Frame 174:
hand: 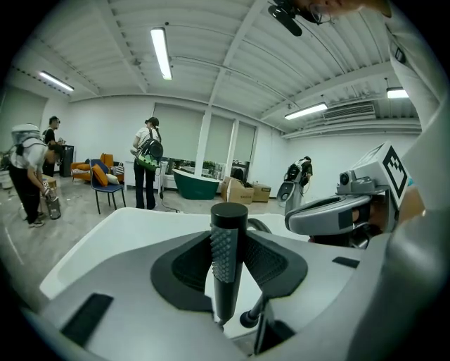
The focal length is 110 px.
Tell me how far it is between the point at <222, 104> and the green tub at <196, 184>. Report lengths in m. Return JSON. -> {"value_m": 2.32}
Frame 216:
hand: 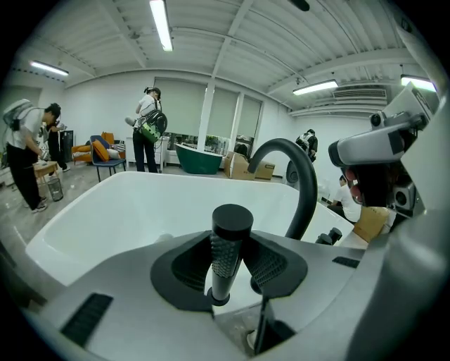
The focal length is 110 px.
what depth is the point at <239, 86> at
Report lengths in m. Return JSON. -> {"value_m": 2.49}
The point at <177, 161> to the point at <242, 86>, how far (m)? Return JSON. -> {"value_m": 2.85}
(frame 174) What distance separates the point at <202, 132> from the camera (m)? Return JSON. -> {"value_m": 2.85}
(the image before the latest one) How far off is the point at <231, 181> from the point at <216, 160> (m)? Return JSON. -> {"value_m": 0.99}
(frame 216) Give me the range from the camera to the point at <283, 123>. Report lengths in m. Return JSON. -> {"value_m": 3.23}
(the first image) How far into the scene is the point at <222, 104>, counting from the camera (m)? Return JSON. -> {"value_m": 2.62}
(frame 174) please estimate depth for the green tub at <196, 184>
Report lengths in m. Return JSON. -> {"value_m": 2.35}
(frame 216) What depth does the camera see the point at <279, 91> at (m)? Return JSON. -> {"value_m": 2.41}
